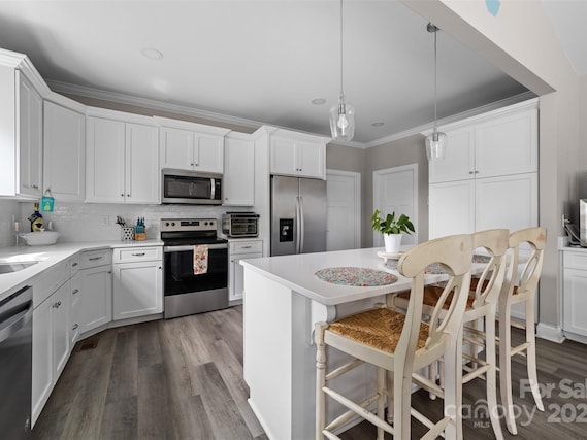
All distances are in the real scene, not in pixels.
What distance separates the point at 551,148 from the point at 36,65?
4923 millimetres

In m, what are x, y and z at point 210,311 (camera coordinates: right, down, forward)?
(-1.00, 1.11, 3.41)

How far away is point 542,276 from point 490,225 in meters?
0.66

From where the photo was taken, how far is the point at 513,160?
2.88 m

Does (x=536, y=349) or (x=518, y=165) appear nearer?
(x=536, y=349)

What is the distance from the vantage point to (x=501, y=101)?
3.42 metres

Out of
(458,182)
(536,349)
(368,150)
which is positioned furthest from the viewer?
(368,150)

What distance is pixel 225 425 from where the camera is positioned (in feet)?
5.23

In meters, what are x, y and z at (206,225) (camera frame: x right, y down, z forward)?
(-1.19, 0.07, 3.87)

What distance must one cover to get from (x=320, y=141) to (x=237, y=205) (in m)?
1.53

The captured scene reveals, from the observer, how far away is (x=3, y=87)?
6.53 feet

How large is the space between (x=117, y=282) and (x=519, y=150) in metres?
4.33

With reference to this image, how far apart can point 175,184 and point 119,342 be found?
178cm

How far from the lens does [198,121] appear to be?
3.91 metres

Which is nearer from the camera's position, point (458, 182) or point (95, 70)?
point (95, 70)

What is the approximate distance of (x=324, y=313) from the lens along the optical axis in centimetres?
123

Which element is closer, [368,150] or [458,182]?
[458,182]

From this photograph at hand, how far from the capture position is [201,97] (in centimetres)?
343

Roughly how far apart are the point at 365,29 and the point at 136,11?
5.60 ft

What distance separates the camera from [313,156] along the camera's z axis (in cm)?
411

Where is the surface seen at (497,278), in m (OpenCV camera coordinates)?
(1.05, 0.30, 1.43)

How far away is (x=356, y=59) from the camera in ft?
8.52

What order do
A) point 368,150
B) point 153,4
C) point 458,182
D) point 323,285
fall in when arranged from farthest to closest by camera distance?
point 368,150 → point 458,182 → point 153,4 → point 323,285
